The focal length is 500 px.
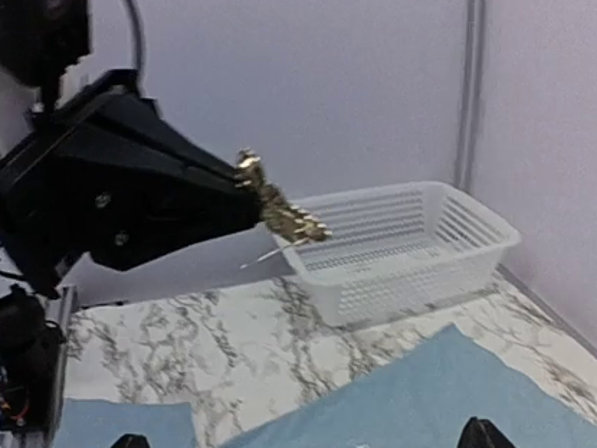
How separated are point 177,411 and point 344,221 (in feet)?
1.476

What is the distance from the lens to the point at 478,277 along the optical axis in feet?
2.379

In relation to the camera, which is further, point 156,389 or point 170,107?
point 170,107

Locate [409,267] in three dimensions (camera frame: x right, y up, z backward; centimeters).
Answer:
(14.9, -5.8, -65.5)

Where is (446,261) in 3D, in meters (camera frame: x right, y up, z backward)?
(0.205, -0.052, -0.666)

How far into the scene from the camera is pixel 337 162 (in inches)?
33.29

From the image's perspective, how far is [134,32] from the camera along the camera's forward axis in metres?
0.642

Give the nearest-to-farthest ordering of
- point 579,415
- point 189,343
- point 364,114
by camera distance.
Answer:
1. point 579,415
2. point 189,343
3. point 364,114

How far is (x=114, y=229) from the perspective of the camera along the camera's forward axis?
20.3 centimetres

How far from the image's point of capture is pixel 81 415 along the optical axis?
539mm

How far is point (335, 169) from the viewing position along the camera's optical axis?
851mm

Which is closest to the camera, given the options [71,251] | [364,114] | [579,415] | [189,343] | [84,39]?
[84,39]

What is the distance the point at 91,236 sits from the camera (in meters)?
0.203

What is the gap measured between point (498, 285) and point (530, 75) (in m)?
0.345

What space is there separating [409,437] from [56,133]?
0.485 meters

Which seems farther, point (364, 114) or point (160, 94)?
point (364, 114)

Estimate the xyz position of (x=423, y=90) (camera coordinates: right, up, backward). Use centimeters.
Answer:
(22.2, 23.6, -83.7)

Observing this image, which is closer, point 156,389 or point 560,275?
point 156,389

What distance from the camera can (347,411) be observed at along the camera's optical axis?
0.555 metres

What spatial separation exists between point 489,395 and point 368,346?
0.180 metres

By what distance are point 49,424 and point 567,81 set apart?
83.6 centimetres

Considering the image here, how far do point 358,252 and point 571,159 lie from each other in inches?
15.87

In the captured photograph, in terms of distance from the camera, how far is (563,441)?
48.4 centimetres
